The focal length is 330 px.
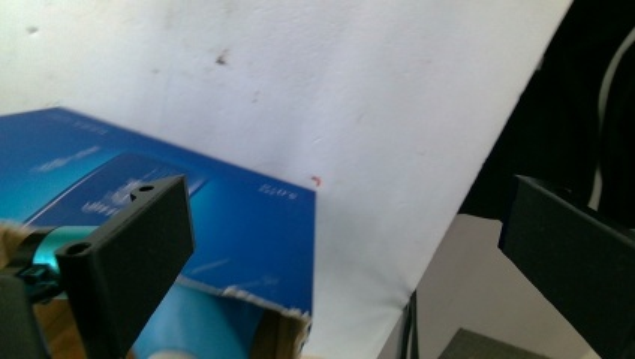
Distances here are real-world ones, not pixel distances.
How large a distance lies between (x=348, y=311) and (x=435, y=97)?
252mm

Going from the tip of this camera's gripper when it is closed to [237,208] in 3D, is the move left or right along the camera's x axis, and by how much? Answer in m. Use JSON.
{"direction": "left", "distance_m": 0.069}

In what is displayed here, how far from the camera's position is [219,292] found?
0.537 feet

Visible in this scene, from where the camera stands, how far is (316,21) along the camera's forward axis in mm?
269

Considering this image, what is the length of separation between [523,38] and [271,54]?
214 mm

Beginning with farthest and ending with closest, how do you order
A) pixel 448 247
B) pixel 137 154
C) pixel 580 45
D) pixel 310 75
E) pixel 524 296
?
pixel 524 296, pixel 448 247, pixel 580 45, pixel 310 75, pixel 137 154

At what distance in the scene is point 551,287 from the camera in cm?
8.1

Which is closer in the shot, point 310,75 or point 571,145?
point 310,75

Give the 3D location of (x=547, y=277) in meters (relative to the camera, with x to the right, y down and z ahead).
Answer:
(0.058, 0.025, 0.082)

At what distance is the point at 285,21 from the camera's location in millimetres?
269

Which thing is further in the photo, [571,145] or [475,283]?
[475,283]

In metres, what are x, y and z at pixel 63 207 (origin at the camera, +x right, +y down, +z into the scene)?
(-0.134, 0.015, 0.171)

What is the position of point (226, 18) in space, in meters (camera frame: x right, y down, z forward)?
(-0.075, -0.133, 0.268)

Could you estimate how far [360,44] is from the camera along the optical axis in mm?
275

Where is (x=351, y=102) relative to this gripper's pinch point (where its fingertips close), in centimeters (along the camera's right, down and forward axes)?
(2.1, -7.7, 17.9)

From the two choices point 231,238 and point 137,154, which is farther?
point 137,154

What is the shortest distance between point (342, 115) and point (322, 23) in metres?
0.08

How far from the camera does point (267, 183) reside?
300 mm

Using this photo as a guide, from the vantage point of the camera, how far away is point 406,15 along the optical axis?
268 millimetres

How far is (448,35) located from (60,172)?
0.993ft

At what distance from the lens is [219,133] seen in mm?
301

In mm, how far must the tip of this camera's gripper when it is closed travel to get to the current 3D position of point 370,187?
213

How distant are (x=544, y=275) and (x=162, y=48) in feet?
1.00

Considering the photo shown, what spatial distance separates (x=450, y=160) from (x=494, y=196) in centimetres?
17.8

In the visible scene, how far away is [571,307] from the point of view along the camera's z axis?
0.247 feet

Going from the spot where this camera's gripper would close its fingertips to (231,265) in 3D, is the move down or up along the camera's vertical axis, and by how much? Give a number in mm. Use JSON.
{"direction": "down", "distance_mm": 41}

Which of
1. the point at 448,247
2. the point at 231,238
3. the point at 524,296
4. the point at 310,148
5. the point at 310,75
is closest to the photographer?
the point at 231,238
